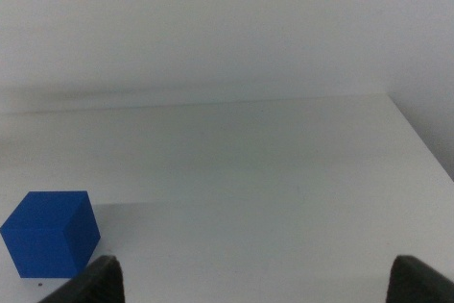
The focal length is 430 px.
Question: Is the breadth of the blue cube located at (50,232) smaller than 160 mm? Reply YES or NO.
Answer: YES

